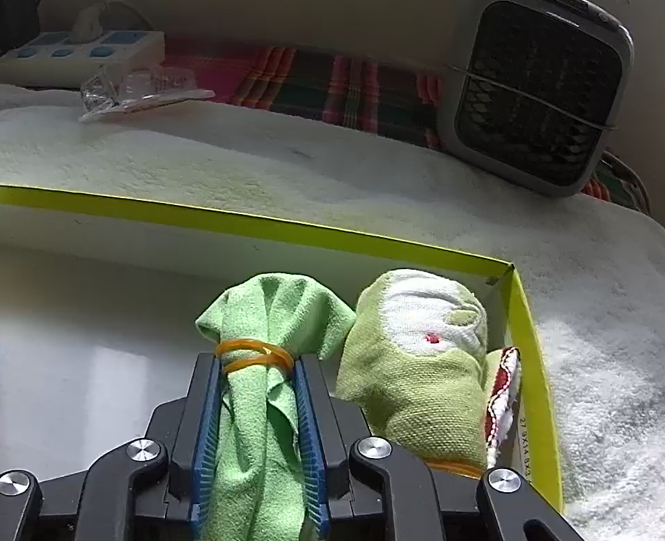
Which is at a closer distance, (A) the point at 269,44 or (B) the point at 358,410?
(B) the point at 358,410

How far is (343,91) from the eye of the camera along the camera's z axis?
0.319 metres

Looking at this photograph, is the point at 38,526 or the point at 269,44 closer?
the point at 38,526

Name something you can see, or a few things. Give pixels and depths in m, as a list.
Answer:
- green cloth roll (260, 413): 0.105 m
- yellow-rimmed tray (186, 219): 0.142 m
- pale green towel roll (416, 371): 0.101 m

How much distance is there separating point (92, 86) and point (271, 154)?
12.9 centimetres

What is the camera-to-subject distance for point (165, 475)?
0.072m

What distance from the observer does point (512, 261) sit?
203 mm

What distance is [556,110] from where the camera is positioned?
221mm

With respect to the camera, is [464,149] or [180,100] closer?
[180,100]

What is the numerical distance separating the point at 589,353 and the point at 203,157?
21.2 cm

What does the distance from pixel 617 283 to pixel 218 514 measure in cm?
23.1

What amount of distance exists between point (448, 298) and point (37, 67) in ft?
1.113

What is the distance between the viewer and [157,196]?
18.5 cm

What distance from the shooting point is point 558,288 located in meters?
0.196

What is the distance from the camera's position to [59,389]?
0.118 m

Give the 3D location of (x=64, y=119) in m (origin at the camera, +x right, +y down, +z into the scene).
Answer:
(-0.162, -0.095, 0.215)

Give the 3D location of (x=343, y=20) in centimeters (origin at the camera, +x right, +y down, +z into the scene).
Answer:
(1.9, -22.8, 34.9)

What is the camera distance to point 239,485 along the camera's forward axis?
0.095 metres
